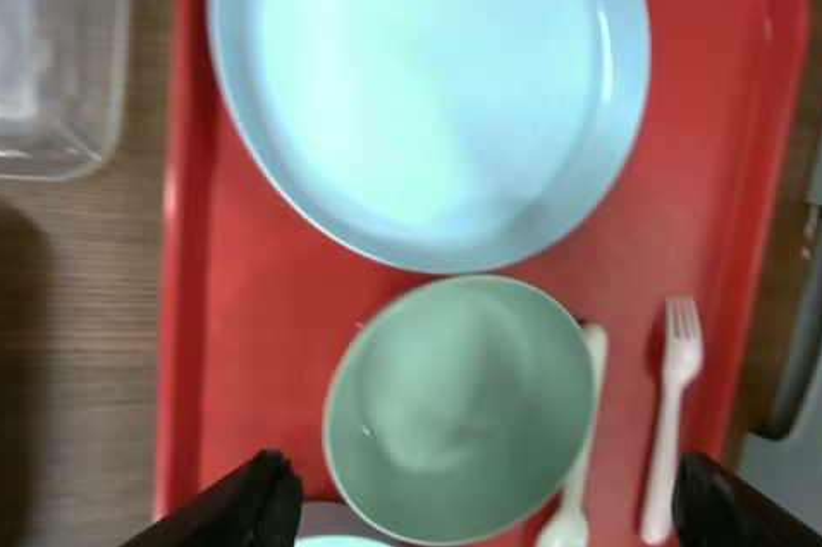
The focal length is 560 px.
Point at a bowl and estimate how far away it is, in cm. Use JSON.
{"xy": [458, 425], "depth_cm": 28.2}
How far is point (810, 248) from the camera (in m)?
0.355
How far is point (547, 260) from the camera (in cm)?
28.4
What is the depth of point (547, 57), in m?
0.261
